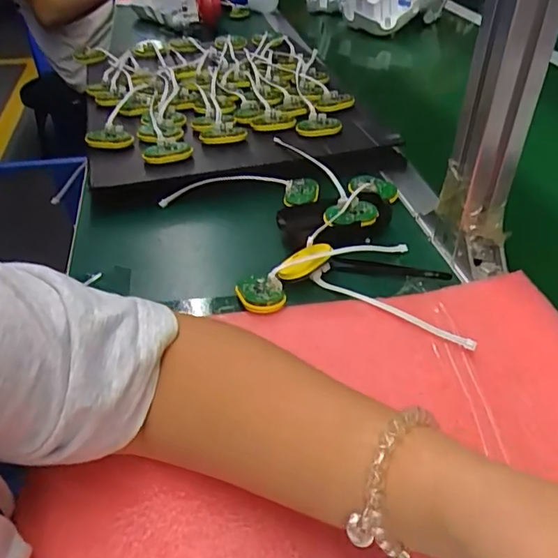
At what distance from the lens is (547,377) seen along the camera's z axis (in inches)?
14.65

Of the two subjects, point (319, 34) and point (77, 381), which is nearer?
point (77, 381)

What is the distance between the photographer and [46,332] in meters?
0.246

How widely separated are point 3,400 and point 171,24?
1.122 m

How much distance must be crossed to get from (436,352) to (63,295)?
0.866ft

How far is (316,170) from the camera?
1.879 ft

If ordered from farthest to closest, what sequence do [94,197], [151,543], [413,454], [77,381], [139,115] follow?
[139,115]
[94,197]
[151,543]
[77,381]
[413,454]

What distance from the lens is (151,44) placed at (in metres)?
0.894

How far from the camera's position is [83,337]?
9.93 inches

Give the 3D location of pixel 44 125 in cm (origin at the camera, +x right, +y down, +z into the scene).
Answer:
(-76.4, -50.2, 170.0)

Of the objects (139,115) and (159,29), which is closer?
(139,115)

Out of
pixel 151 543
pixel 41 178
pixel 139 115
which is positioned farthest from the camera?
pixel 41 178

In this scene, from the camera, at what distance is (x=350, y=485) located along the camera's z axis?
228 millimetres

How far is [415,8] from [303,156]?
728mm

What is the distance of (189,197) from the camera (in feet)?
1.879

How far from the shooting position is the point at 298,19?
4.821 feet

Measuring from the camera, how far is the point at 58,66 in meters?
1.560

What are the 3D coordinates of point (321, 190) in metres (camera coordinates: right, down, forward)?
(0.049, -0.102, 0.602)

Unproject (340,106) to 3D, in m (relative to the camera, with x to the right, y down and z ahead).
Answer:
(0.081, -0.229, 0.691)

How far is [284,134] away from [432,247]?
9.20 inches

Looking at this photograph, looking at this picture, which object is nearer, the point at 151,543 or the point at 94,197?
the point at 151,543

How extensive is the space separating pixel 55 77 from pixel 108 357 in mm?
1611

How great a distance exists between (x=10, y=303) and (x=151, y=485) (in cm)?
14.1
